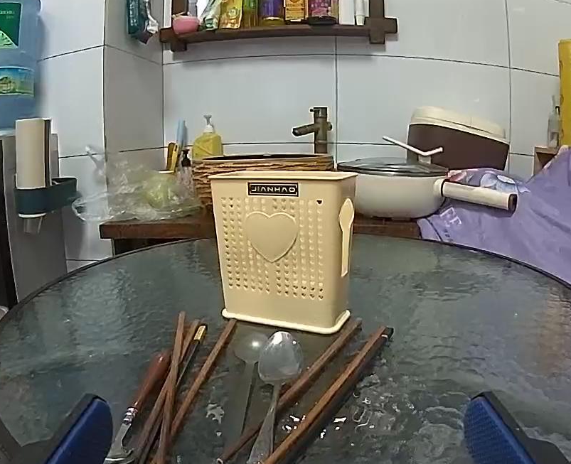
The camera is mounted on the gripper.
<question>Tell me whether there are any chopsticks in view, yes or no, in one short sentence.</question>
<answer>Yes, there are chopsticks in view.</answer>
<question>From this vantage point, how far off is point (x=339, y=0)? Use centimeters. Leave out the unit.</question>
<answer>122.7</answer>
<question>How far off is the metal spoon at (x=276, y=377) from whoever took this picture? Use centimeters. Leave out the unit.</question>
<answer>33.1</answer>
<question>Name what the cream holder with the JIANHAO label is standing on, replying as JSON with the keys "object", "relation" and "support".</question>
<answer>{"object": "cream holder", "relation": "on", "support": "glass table"}</answer>
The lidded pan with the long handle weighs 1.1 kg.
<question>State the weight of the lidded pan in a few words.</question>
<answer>1.1 kg</answer>
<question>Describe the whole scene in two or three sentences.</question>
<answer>A cream perforated holder with a heart on its front stands on a round glass table, with chopsticks and spoons lying in front of it. Behind it are a lidded pan, a tap and a soap bottle against a white tiled wall. A shelf of bottles and packets hangs above, and a purple cloth is on the right.</answer>
